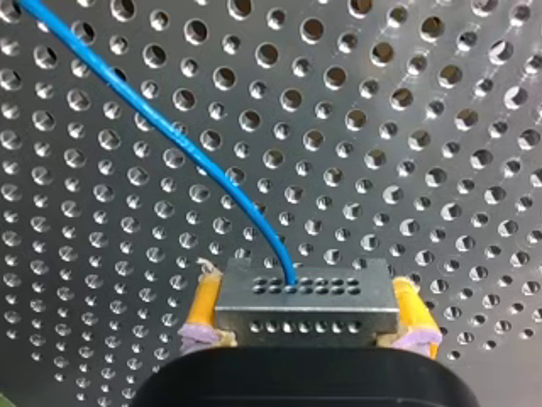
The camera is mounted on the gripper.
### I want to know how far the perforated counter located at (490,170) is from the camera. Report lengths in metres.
0.22

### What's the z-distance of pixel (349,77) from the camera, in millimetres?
204

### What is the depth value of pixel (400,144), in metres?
0.22

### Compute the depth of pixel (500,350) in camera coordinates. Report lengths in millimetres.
274

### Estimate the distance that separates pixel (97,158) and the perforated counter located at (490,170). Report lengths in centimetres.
17

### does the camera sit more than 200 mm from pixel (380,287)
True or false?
False.

